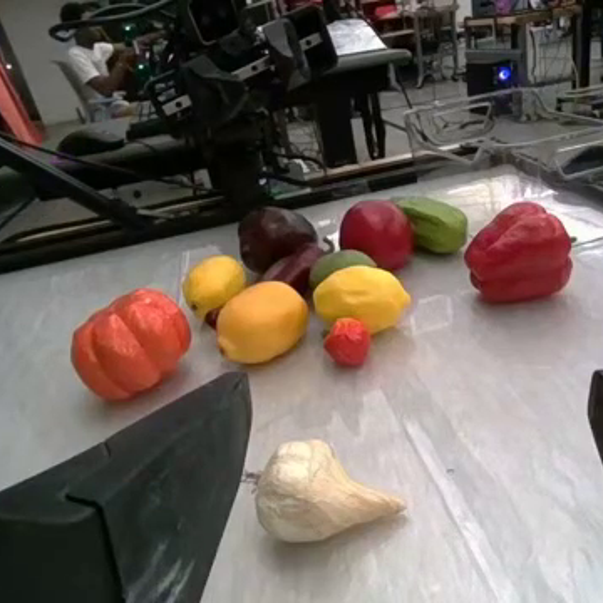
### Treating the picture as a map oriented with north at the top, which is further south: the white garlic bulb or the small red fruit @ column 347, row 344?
the white garlic bulb

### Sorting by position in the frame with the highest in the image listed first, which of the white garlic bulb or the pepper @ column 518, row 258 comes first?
the pepper

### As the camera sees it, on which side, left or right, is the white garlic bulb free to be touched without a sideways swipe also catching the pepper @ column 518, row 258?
left

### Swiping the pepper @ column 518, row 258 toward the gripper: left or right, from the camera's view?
left

